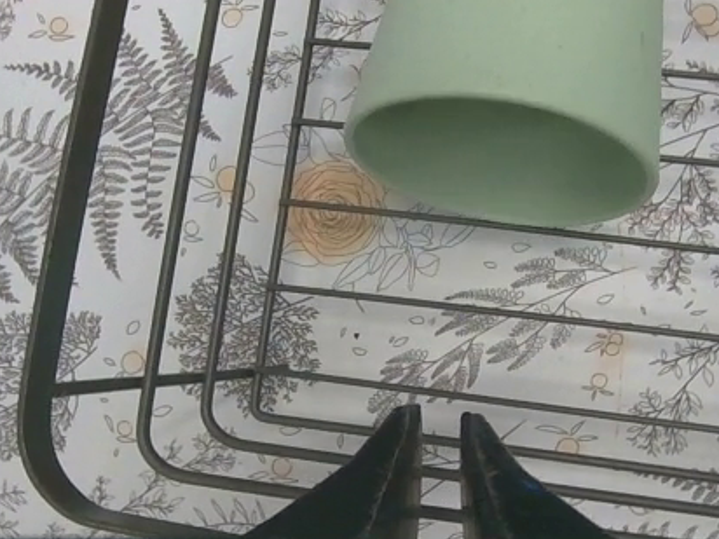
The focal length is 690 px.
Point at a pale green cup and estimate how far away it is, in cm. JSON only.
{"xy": [496, 119], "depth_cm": 22.3}
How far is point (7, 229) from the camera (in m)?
0.275
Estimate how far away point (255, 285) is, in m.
0.265
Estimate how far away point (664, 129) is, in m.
0.258
